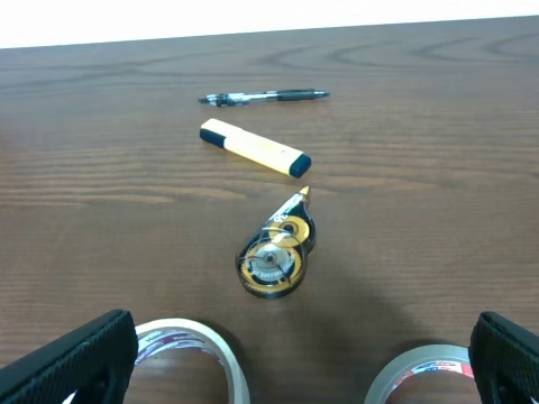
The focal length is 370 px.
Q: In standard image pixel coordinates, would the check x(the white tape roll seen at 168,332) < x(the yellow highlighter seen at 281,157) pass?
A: yes
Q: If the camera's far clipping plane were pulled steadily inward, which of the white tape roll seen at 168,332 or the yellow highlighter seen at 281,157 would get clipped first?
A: the yellow highlighter
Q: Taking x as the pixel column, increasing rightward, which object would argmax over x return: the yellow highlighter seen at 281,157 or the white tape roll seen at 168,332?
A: the yellow highlighter
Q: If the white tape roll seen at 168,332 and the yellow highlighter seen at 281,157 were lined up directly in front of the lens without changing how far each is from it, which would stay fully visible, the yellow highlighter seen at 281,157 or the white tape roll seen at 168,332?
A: the white tape roll
